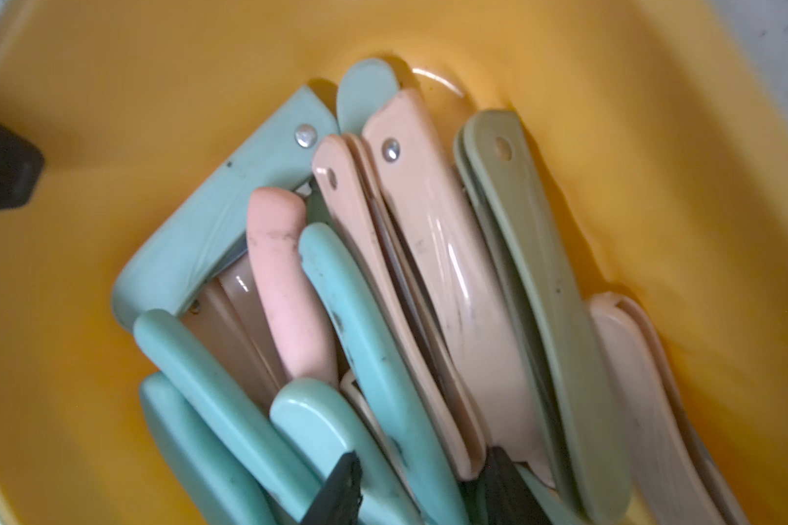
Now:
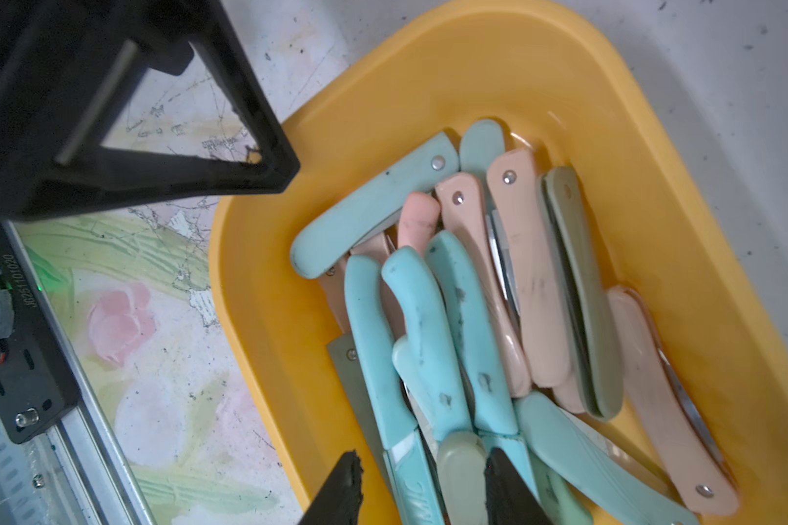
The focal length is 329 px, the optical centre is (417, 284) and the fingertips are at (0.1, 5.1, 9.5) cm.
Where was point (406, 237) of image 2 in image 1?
[256, 258]
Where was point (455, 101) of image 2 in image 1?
[325, 36]
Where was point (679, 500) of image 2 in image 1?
out of view
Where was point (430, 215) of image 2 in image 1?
[285, 220]
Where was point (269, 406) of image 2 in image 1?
out of view
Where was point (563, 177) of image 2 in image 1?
[493, 127]
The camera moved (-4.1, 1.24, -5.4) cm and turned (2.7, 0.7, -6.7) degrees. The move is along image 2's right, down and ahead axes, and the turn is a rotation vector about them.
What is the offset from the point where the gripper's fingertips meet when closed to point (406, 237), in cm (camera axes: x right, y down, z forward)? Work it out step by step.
Same point in image 1: (256, 258)
Lens distortion: small
Without the rotation = (256, 258) rotated by (-2.7, -0.7, 6.7) degrees = (255, 255)
Shift in x = 255 - 406 = -151 px
Pixels from centre = 255 - 417 = -162 px
Depth = (focal length × move right - pixels from centre × move ahead) / shift = (329 × (-4.1) - (-162) × (-5.4)) / (-151) = (-1348.9 - 874.8) / (-151) = -2223.7 / (-151) = 14.7 cm
Right of the camera = (x - centre x) × depth / focal length = (406 - 417) × 14.7 / 329 = -0.5 cm
Down from the camera = (y - centre y) × depth / focal length = (237 - 284) × 14.7 / 329 = -2.1 cm
Offset = (right, down, depth) - fingertips = (-0.5, -2.1, 14.7) - (0.1, 5.1, 9.5) = (-0.6, -7.2, 5.2) cm
Between the fingers? no
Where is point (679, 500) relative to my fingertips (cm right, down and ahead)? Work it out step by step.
Same point in image 1: out of view, so can't triangulate
Depth by eye ≈ 14.8 cm
Right of the camera ≈ 11.8 cm
Down from the camera ≈ 9.1 cm
Offset = (right, down, depth) - fingertips = (11.8, 9.1, 14.8) - (0.1, 5.1, 9.5) = (11.7, 4.0, 5.3) cm
Between the fingers? no
